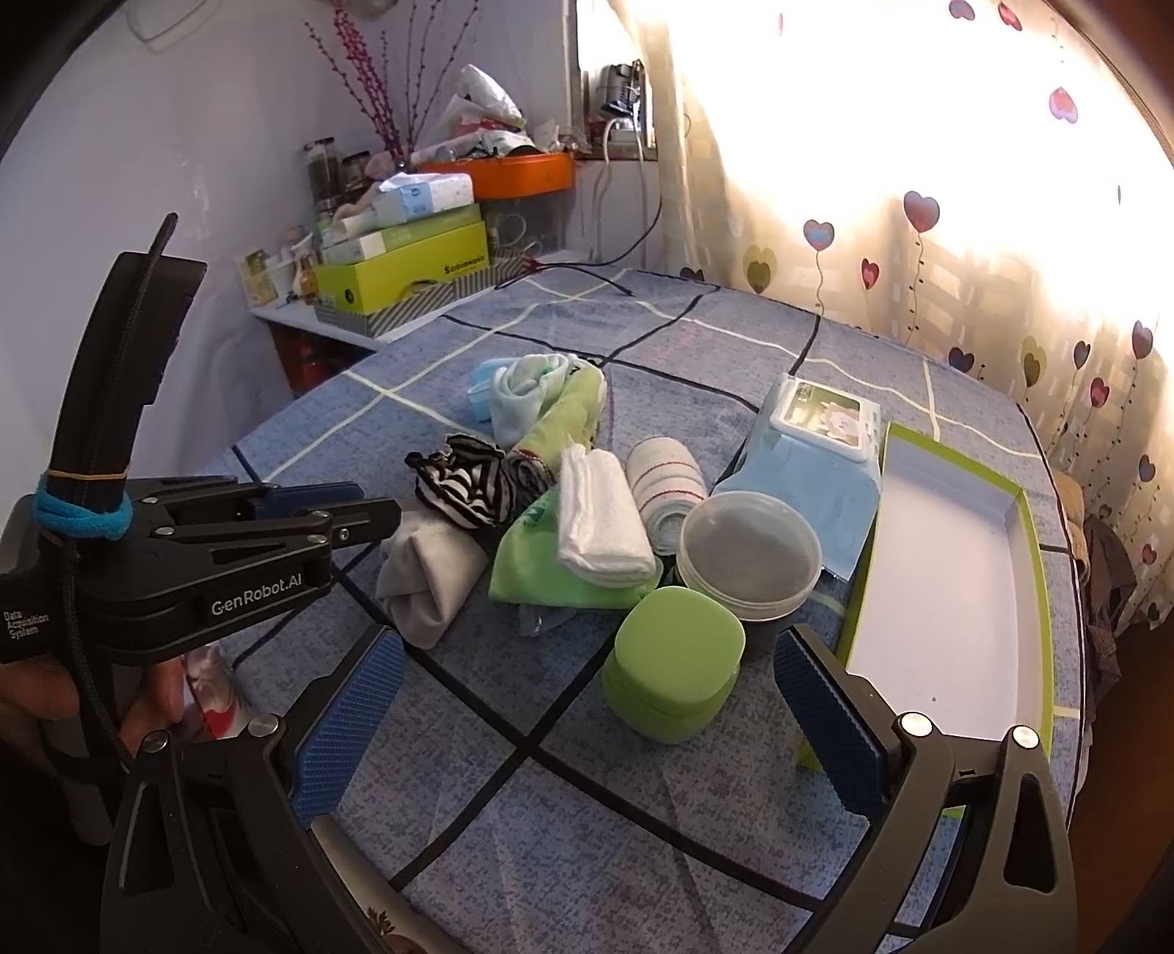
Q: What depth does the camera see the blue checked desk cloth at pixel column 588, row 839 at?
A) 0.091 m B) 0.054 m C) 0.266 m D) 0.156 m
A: D) 0.156 m
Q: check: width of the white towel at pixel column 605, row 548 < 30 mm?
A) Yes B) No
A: B) No
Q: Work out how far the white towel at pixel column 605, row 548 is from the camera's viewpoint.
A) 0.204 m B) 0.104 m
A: A) 0.204 m
